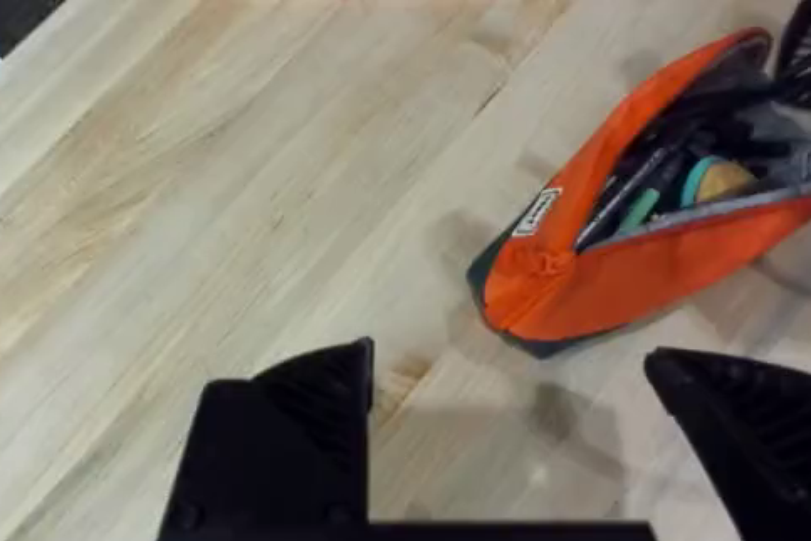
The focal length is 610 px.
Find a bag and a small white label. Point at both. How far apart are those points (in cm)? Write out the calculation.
Bag: pixel (689, 185), depth ≈ 38.7 cm
Small white label: pixel (529, 224), depth ≈ 37.0 cm
Offset across the image ≈ 10.9 cm
Depth offset = 38.7 - 37.0 = 1.7 cm
Distance = sqrt(offset across the image^2 + depth offset^2) = sqrt(10.9^2 + 1.7^2) = 11.0 cm
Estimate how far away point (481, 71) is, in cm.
45.0
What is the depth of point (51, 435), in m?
0.399
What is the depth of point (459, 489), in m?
0.378
